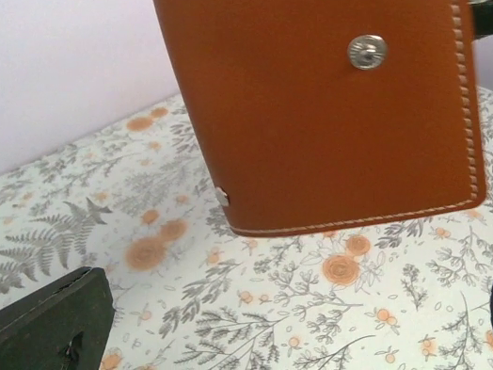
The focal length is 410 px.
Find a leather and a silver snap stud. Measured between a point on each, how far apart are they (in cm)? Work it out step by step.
Leather: at (341, 144), depth ≈ 11.3 cm
Silver snap stud: at (368, 45), depth ≈ 9.9 cm
Gap in the image plane ≈ 2.5 cm
Depth gap = 11.3 - 9.9 = 1.4 cm
Straight-line distance = sqrt(gap in the image plane^2 + depth gap^2) = sqrt(2.5^2 + 1.4^2) = 2.9 cm
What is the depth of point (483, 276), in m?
0.44
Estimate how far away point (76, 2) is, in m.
0.54
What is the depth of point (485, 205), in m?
0.52
